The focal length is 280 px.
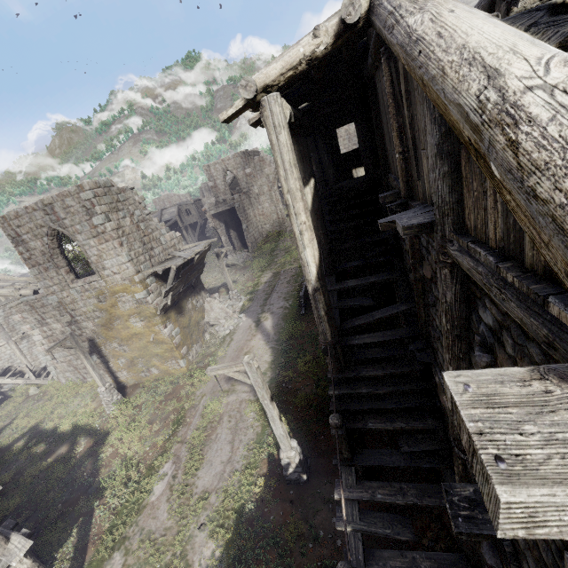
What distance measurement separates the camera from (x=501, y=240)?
77.7 inches

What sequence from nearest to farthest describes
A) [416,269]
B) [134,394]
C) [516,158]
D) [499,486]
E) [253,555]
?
[499,486] < [516,158] < [416,269] < [253,555] < [134,394]

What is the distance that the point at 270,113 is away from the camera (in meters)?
5.00

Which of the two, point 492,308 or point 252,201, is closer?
point 492,308

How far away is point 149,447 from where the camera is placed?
13016mm

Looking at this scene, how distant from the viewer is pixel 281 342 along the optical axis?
16.5 m

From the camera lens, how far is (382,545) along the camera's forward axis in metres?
7.14

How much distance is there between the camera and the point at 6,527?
8273 mm

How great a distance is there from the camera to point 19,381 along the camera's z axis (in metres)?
21.9

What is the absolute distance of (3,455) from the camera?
1625 cm

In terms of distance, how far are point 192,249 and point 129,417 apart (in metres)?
10.0

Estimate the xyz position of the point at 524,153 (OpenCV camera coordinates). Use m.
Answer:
(1.09, -0.59, 1.29)

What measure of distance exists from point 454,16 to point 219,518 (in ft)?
39.7

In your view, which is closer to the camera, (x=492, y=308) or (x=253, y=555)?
(x=492, y=308)

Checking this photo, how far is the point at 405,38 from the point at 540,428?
3505mm

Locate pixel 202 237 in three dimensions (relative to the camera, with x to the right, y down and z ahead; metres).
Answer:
(-13.31, -7.63, 46.53)

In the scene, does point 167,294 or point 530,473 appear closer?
point 530,473

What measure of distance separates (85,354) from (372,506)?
15.4 metres

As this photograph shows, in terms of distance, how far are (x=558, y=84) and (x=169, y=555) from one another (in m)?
12.4

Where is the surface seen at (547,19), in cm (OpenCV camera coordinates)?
(165, -166, 178)

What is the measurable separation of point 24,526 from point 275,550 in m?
11.1

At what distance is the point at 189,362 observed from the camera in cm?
1739

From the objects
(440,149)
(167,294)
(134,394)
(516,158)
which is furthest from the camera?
(134,394)
